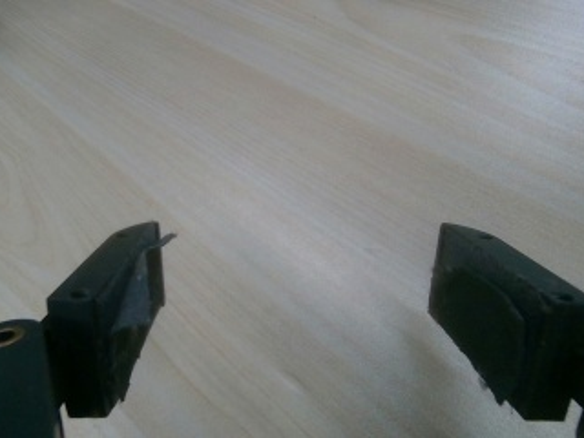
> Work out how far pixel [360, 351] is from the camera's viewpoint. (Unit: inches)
around 5.0in
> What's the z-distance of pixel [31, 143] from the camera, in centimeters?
around 19.2cm
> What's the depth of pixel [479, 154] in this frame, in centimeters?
around 15.9cm
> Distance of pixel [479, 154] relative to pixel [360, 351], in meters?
around 0.089m
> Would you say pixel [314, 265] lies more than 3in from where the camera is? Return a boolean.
true
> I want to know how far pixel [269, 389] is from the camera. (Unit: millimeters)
around 125mm
